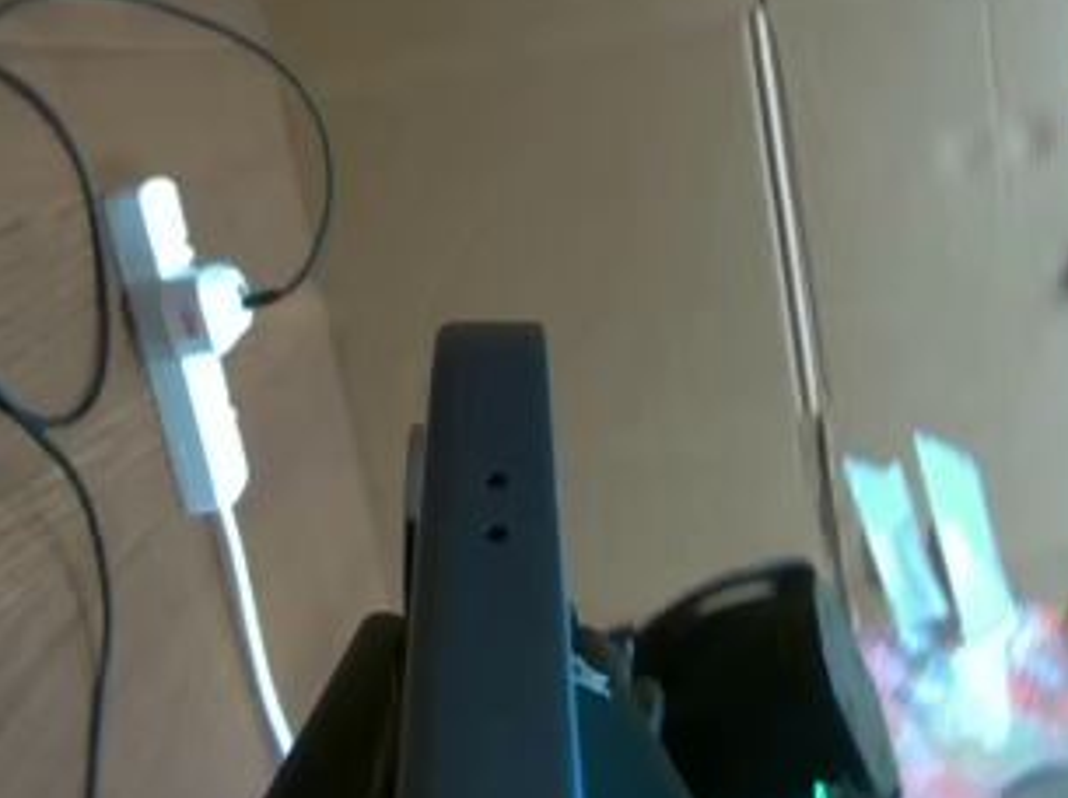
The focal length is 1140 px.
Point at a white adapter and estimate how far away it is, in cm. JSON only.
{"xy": [183, 299], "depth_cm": 65.9}
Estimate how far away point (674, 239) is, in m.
1.03
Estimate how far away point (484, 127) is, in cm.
102.9
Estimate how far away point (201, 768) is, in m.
0.67
